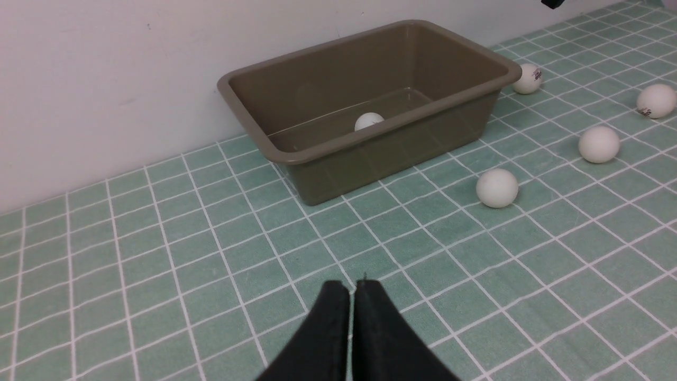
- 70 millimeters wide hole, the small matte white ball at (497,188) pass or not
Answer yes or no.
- Yes
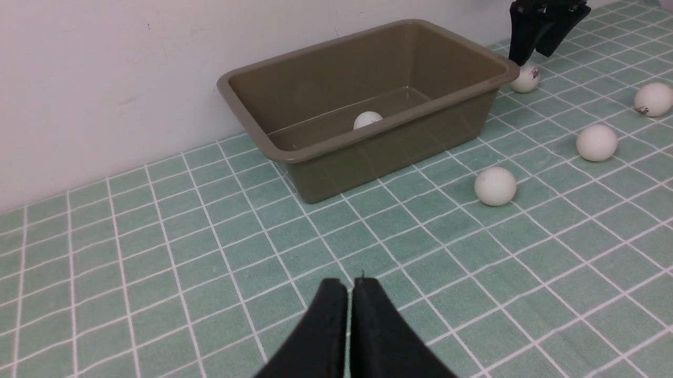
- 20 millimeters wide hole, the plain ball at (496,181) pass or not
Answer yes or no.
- No
